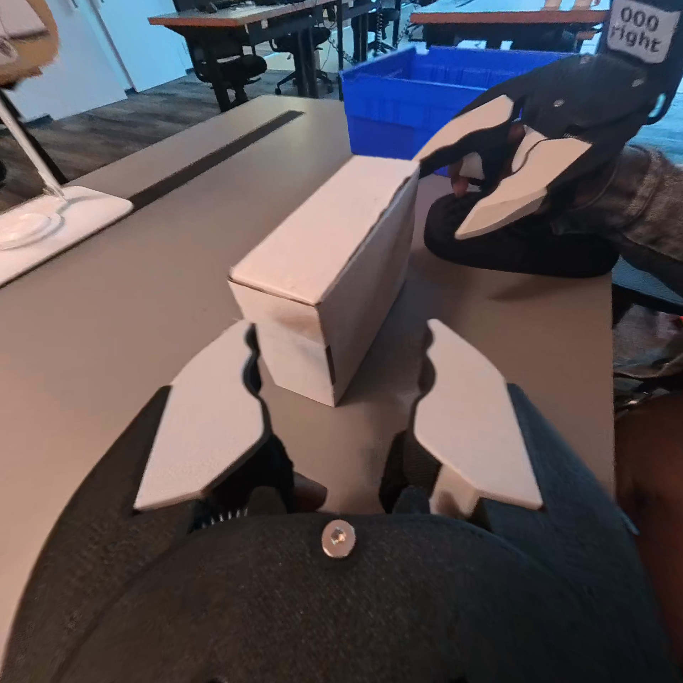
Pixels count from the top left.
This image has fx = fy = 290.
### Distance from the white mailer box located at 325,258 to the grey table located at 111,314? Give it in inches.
10.2

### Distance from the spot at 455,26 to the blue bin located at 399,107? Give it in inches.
59.5

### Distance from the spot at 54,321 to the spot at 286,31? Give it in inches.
109.2

